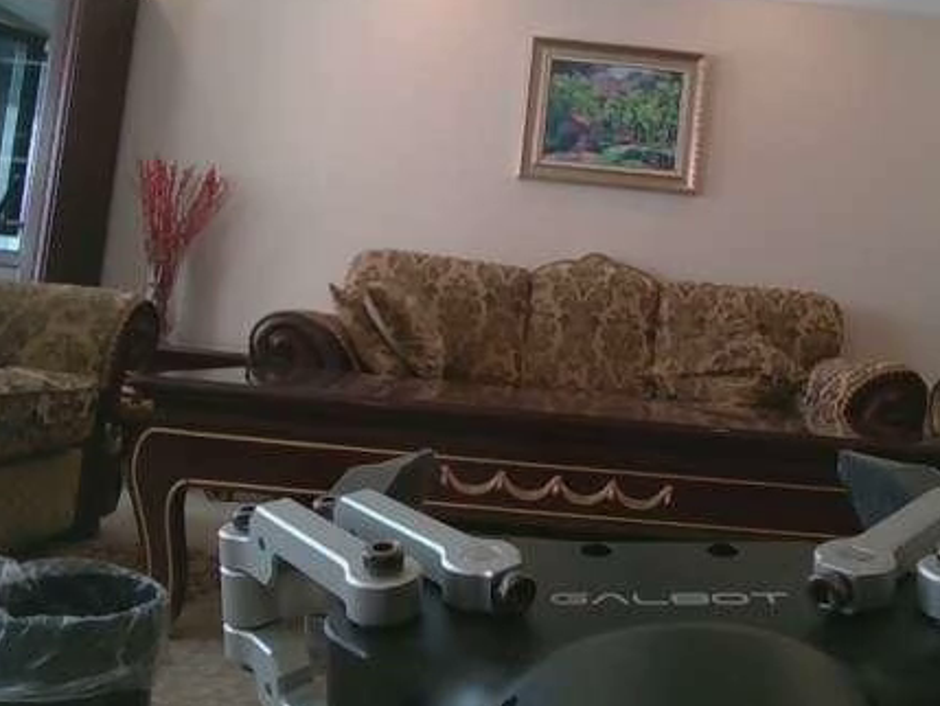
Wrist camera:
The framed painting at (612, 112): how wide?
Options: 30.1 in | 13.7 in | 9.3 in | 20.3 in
30.1 in
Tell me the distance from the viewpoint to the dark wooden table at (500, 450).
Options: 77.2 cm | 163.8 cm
163.8 cm
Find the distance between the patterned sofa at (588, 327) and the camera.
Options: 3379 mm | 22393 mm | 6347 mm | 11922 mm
3379 mm
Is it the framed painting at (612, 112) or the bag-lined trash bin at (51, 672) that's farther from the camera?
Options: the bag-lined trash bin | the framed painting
the framed painting
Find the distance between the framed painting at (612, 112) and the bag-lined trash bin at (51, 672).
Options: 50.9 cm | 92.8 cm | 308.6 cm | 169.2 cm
308.6 cm
